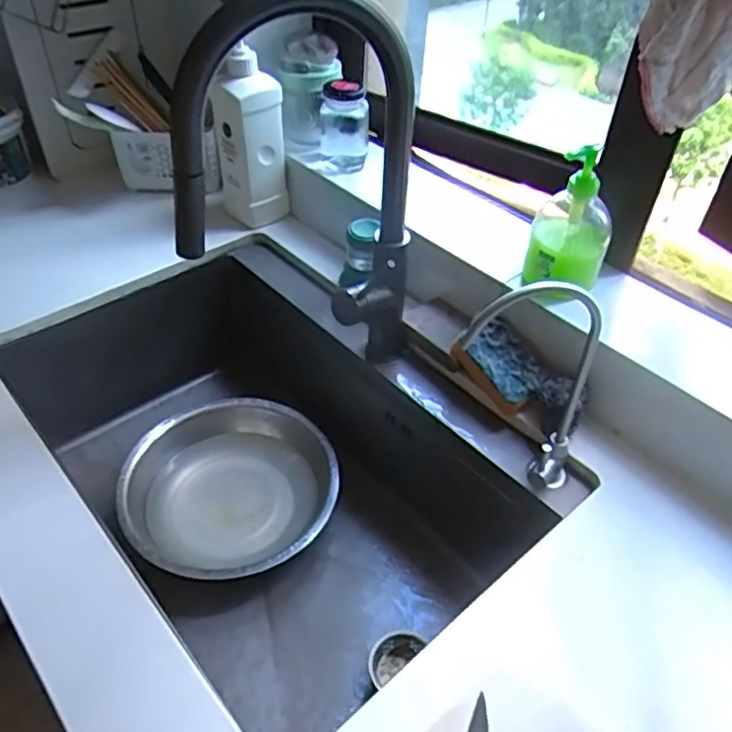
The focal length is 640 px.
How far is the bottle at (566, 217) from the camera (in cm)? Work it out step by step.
Edge pixels: (589, 144), (560, 281)
Physical span ≈ 15.2 cm
Span in the image = √((589 - 560)² + (281 - 144)²) = 140 px
Depth = focal length · physical span / span in the image = 640 · 15.2 / 140 = 69.5 cm
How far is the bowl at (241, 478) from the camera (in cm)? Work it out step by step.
Edge pixels: (116, 486), (340, 486)
Physical span ≈ 30.2 cm
Span in the image = 340 - 116 = 224 px
Depth = focal length · physical span / span in the image = 640 · 30.2 / 224 = 86.3 cm
